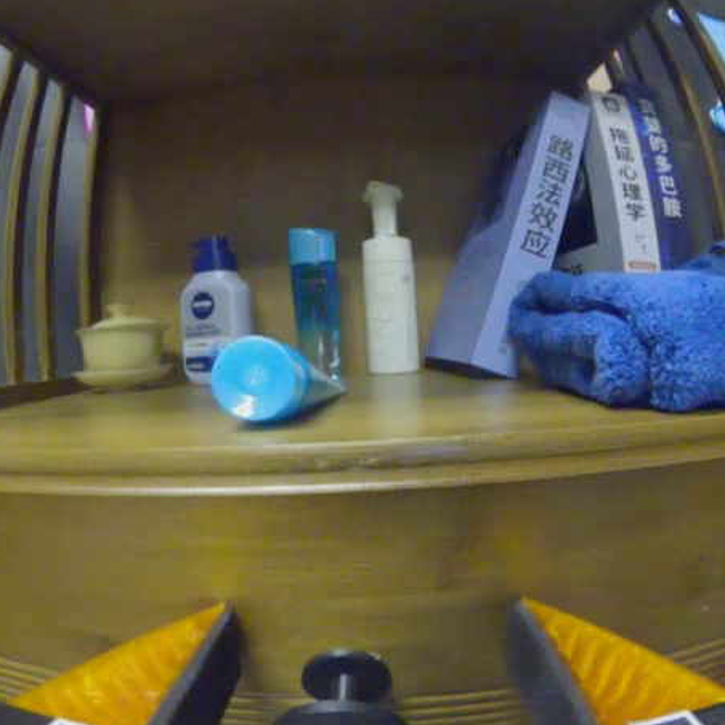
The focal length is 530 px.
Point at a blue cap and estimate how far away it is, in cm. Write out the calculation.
Pixel: (262, 372)
Opposite edges: (210, 378), (308, 378)
Size in the image = 308 - 210 = 98 px
Actual size ≈ 3.4 cm
Distance from the camera = focal length * actual size / size in the image = 530 * 3.4 / 98 = 18.4 cm
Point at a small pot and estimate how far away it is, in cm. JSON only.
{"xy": [119, 344], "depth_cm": 38.9}
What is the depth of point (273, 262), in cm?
48.5
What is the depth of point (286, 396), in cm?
17.8
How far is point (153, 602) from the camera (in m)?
0.144
